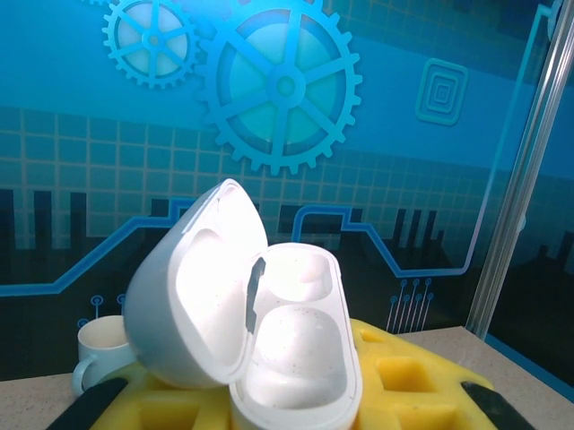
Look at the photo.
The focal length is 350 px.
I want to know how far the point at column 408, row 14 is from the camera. 0.616 m.
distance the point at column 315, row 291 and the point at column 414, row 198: 0.700 m.
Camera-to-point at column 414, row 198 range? 0.732 m.
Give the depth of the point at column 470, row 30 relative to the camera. 0.673 m.
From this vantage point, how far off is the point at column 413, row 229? 0.752 m.
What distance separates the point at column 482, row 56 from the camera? 0.701 m.
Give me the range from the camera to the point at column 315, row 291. 0.084 m.
